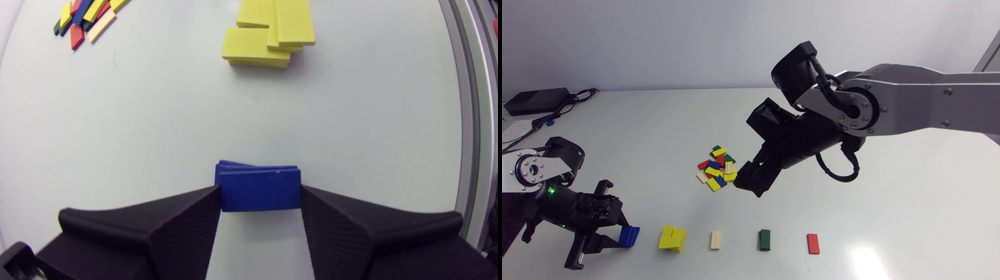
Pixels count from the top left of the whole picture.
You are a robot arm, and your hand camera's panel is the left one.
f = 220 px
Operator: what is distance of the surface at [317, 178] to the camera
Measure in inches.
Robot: about 5.5 in
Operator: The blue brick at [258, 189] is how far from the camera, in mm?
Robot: about 141 mm
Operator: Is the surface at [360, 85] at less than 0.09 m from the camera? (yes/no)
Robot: no
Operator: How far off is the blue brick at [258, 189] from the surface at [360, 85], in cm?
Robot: about 10.1 cm
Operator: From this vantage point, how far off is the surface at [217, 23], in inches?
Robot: about 6.0 in
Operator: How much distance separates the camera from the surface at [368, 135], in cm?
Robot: about 13.5 cm
